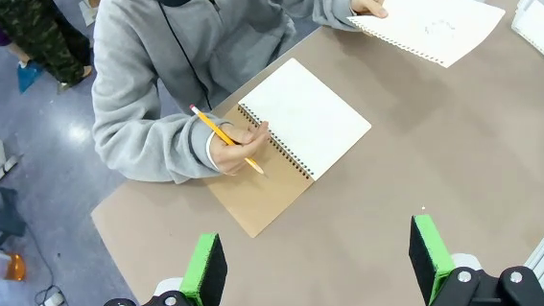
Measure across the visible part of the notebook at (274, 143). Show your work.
Actual size ≈ 27.9 cm
Edges: (217, 197), (332, 91)
Apparent size = √((332 - 217)² + (197 - 91)²) = 156 px
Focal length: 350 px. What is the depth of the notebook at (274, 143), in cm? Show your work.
Distance from the camera = focal length × actual size / apparent size = 350 × 27.9 / 156 = 62.6 cm
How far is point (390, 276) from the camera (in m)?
0.494
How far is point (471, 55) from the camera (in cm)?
61.8
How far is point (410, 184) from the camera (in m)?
0.545
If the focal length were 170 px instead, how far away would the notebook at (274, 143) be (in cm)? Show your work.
Distance from the camera = focal length × actual size / apparent size = 170 × 27.9 / 156 = 30.4 cm
